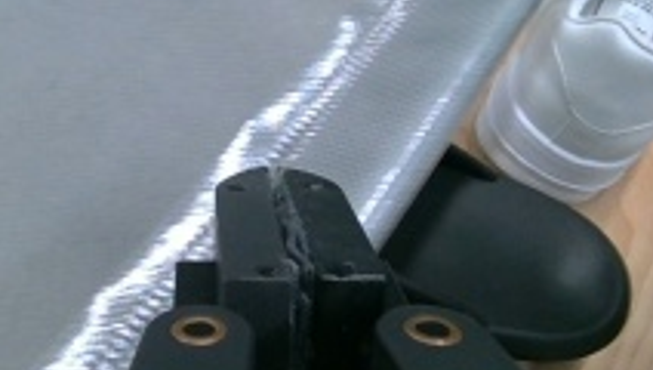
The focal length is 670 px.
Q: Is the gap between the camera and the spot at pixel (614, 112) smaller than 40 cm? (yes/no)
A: yes
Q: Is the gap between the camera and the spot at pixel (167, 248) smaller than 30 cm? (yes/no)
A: yes
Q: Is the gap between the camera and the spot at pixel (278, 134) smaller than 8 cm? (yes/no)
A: no
